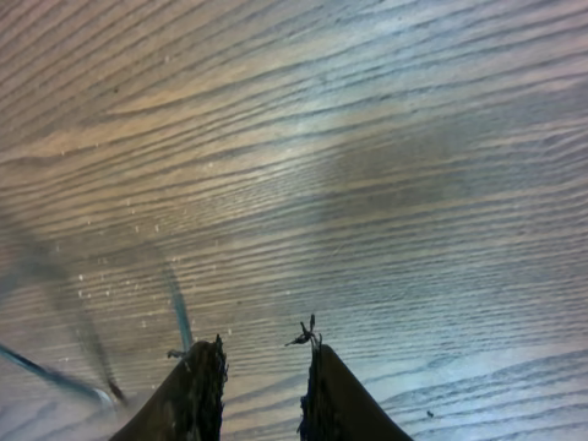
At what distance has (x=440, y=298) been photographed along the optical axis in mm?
191

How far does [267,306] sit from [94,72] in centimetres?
15.4

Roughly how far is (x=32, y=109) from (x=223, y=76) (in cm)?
11.7

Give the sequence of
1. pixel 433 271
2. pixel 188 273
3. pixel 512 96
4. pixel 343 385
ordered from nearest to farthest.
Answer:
pixel 343 385 → pixel 512 96 → pixel 433 271 → pixel 188 273

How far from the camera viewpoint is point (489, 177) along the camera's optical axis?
6.87 inches

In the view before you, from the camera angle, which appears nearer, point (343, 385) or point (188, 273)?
point (343, 385)

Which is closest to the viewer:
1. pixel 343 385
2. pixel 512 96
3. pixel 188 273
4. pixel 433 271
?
pixel 343 385

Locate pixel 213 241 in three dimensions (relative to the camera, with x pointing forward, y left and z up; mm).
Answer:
(209, 43, -11)

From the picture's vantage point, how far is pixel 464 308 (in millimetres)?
189

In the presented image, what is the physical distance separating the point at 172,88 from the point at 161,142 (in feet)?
0.091

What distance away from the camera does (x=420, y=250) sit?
188mm

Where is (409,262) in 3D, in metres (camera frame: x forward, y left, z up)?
(0.190, -0.054, -0.020)

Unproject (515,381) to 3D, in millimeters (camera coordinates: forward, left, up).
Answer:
(192, -104, -76)

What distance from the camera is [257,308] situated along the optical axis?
212 mm

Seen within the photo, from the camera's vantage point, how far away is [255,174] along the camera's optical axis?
0.196 metres

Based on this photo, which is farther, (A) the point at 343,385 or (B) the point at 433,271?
(B) the point at 433,271

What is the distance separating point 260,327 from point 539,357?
13.3 centimetres

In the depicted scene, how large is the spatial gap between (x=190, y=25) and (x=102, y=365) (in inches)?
8.19

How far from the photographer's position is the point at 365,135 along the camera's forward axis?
0.181m

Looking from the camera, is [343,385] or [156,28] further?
[156,28]

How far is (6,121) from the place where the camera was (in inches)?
8.67

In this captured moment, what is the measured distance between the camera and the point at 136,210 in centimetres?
21.4

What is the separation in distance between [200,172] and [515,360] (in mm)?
176
